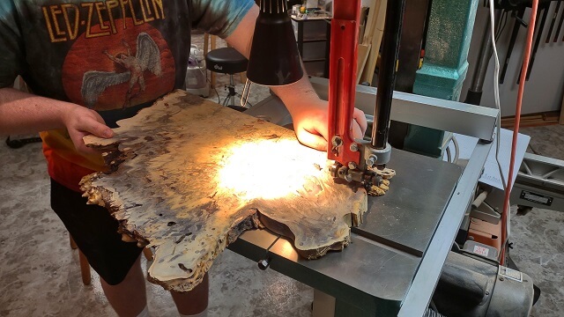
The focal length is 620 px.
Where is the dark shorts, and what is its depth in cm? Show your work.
Pixel: (94, 234)
Edges: (51, 180), (126, 274)
Size in the image = √((126 − 51)² + (274 − 180)²) = 120 px
Actual size ≈ 30.7 cm
Depth = focal length × actual size ÷ size in the image = 620 × 30.7 ÷ 120 = 158.6 cm
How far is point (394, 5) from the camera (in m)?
1.072
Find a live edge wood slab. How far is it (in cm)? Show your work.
Pixel: (216, 186)
Edges: (84, 178), (364, 207)
Size in the image = √((364 − 84)² + (207 − 178)²) = 281 px
Actual size ≈ 58.6 cm
Depth = focal length × actual size ÷ size in the image = 620 × 58.6 ÷ 281 = 129.3 cm
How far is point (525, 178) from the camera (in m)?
1.968
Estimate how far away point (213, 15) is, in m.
1.568
